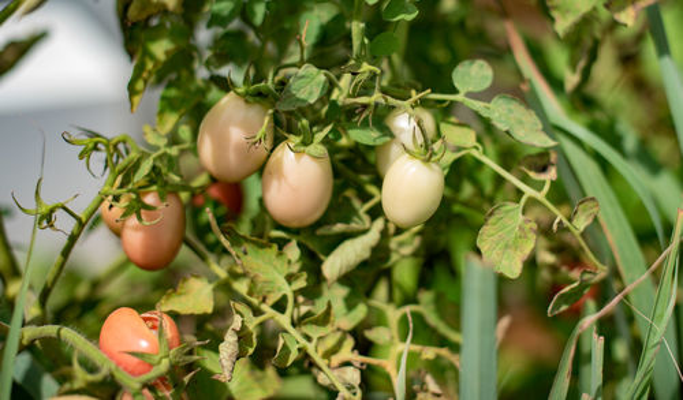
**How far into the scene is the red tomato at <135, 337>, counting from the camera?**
579 mm

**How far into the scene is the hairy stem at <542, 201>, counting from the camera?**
597 mm

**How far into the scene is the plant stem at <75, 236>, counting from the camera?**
606 mm

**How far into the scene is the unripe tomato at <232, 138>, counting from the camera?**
603 mm

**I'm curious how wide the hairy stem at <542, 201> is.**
4 mm

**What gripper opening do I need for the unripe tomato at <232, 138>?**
46 mm

